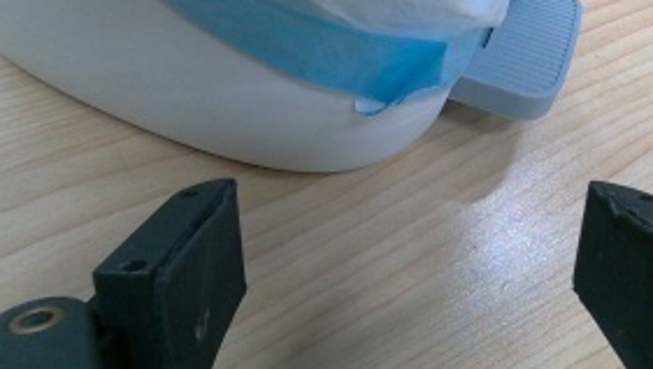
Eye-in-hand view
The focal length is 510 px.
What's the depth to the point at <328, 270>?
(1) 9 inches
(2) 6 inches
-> 2
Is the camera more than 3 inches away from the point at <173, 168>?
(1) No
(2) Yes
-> 2
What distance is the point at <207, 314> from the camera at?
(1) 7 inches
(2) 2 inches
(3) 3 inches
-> 3
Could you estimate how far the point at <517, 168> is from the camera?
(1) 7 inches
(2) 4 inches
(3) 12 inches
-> 1
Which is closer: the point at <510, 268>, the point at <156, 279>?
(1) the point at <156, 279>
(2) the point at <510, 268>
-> 1
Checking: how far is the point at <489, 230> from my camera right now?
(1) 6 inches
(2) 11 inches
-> 1
